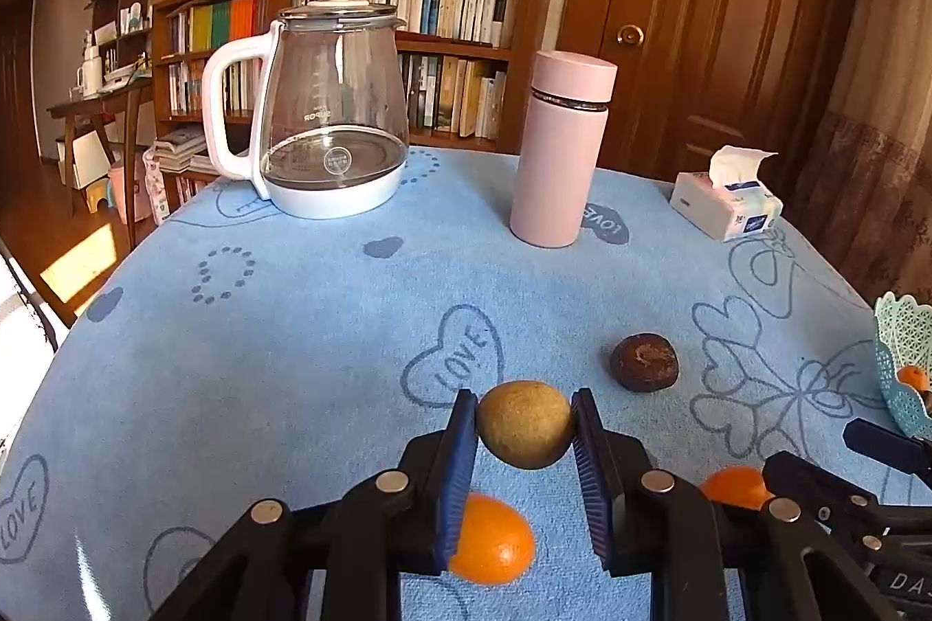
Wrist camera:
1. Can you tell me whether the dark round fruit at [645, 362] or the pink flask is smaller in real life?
dark round fruit
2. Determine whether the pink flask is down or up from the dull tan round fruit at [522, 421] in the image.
up
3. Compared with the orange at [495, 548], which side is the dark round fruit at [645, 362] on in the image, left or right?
right
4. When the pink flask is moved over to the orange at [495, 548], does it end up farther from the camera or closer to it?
closer
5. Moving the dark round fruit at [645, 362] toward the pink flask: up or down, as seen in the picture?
up
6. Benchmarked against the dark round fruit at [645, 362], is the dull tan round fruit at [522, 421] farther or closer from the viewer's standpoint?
closer
